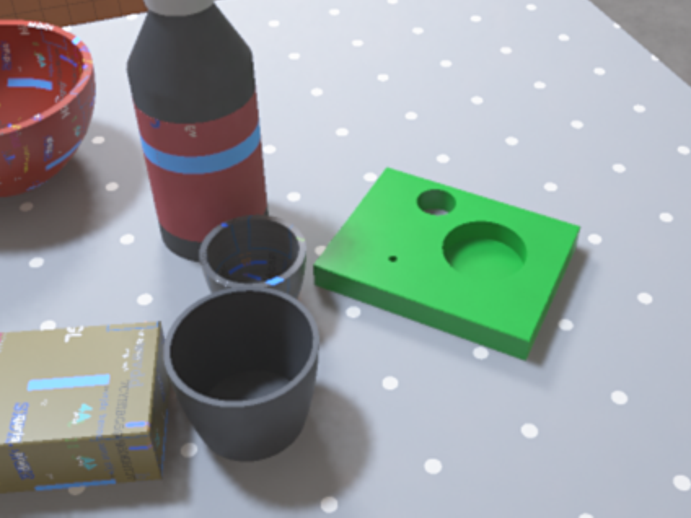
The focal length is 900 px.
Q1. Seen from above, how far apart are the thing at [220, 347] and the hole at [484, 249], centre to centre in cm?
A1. 13.7 centimetres.

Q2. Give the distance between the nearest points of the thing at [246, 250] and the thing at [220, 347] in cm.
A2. 1.0 centimetres.

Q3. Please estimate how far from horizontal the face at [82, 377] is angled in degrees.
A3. 0 deg.

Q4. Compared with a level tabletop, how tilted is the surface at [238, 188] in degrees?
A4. 90 deg.

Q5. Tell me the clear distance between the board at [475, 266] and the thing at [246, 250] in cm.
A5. 0.6 centimetres.

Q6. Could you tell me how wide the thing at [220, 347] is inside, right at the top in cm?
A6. 5.6 centimetres.

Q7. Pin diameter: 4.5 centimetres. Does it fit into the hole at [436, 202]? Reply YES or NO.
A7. NO.

